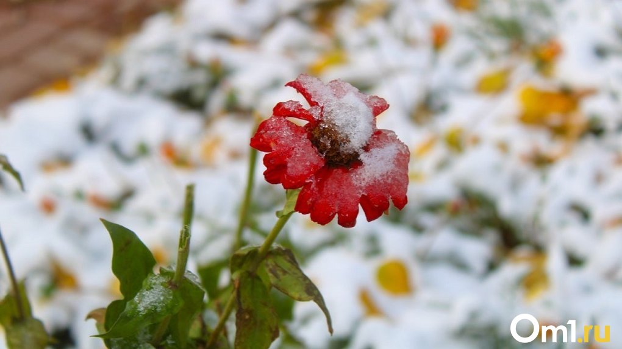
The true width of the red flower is 6 cm.
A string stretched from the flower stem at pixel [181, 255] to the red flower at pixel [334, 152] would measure 7 cm.
